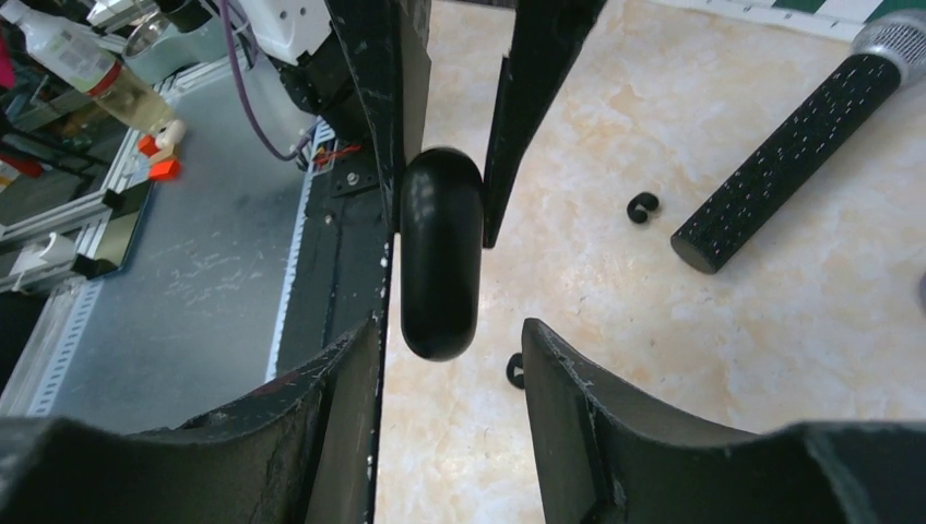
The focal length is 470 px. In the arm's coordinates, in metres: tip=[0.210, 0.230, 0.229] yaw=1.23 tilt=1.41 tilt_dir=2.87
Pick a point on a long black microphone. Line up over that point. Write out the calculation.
Long black microphone: at (882, 66)
Spot straight below the gripper: (450, 330)
Error right in the image ~ 0.246 m
Error up in the image ~ 0.220 m
Image right, in the arm's axes = (cos(yaw), sin(yaw)) = (cos(1.23), sin(1.23)) = (0.334, 0.942)
Image up, in the arm's axes = (-sin(yaw), cos(yaw)) = (-0.942, 0.334)
Move = error right * image right + error up * image up = 0.246 * (0.334, 0.942) + 0.220 * (-0.942, 0.334) = (-0.125, 0.305) m
Target = tip + move = (0.210, 0.230) + (-0.125, 0.305) = (0.085, 0.535) m
Distance to move = sqrt((-0.125)**2 + 0.305**2) = 0.330 m
Lined up already (within 0.02 m)? 0.330 >= 0.02, so no
